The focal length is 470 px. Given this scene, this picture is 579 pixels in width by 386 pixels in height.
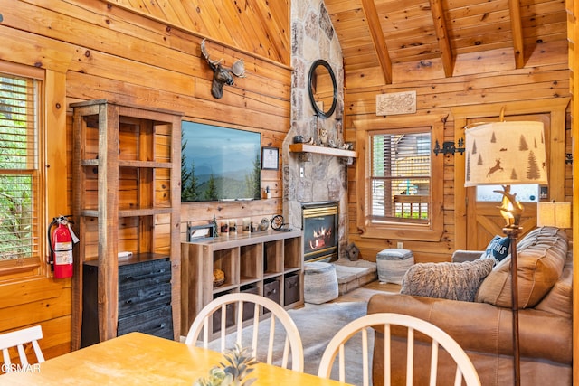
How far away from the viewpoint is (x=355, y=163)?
6.87 meters

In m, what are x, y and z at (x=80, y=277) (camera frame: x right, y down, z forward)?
(-1.43, 0.58, 3.21)

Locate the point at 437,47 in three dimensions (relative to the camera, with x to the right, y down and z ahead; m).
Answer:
(1.95, -1.92, 6.19)

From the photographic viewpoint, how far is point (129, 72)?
12.1 feet

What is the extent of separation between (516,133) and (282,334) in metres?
2.55

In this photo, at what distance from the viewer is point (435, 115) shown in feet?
20.7

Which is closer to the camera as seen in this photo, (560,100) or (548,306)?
(548,306)

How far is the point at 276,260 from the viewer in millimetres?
4668

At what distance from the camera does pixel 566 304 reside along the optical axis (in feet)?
7.27

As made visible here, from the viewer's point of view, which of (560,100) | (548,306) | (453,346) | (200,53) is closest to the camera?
(453,346)

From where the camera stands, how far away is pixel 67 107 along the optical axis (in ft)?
10.5

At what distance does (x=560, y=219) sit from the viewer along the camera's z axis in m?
2.16

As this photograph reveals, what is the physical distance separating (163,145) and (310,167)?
89.8 inches

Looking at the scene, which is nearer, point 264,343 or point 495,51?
point 264,343

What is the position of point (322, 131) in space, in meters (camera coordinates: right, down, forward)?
(0.42, -0.78, 5.98)

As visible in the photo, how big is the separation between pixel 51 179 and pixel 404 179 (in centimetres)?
483

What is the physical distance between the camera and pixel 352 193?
22.7 ft

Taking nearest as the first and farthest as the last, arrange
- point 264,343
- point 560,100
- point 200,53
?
point 264,343
point 200,53
point 560,100

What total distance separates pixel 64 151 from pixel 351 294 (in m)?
3.50

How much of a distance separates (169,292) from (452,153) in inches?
168

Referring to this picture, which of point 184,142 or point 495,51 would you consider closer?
point 184,142

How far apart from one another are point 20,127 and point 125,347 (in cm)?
201

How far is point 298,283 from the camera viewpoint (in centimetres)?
487
